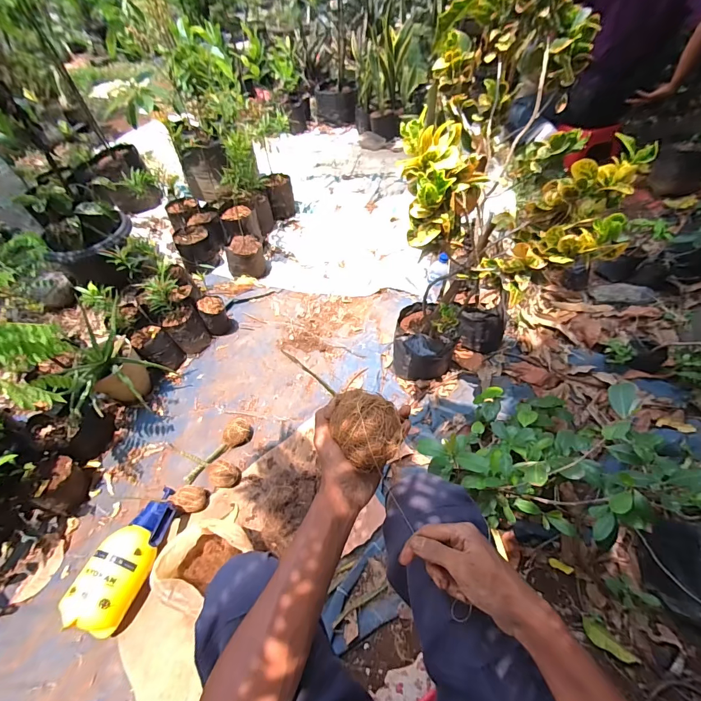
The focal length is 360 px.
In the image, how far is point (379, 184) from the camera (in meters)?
1.95

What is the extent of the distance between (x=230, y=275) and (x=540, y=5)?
1287mm

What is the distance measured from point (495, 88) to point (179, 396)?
131.3cm

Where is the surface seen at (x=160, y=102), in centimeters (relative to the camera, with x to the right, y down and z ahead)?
(-91.8, -119.8, 176.1)

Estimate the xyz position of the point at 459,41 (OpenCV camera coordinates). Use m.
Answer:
(0.311, -0.884, 1.042)

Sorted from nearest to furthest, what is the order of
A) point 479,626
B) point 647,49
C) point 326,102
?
point 479,626, point 647,49, point 326,102

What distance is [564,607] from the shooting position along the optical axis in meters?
0.76

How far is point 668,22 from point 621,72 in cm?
18.7

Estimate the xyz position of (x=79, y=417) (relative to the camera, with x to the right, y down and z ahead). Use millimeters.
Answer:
(-790, 196, 1062)

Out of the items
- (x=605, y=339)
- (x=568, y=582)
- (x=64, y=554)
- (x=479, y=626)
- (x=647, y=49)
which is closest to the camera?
(x=479, y=626)

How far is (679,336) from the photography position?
1.16 m

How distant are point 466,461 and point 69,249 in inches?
62.39

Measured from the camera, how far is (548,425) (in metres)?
0.95

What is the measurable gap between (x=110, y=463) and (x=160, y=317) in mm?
492

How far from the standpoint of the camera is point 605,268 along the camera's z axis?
1362mm

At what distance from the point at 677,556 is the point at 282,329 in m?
1.23

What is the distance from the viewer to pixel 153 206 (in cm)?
202.2

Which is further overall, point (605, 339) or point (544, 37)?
point (605, 339)

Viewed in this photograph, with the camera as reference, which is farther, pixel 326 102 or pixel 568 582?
pixel 326 102

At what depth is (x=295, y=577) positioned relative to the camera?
0.38 m

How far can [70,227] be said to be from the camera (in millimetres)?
1374

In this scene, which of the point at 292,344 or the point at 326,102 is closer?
the point at 292,344

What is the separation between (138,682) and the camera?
2.569 ft
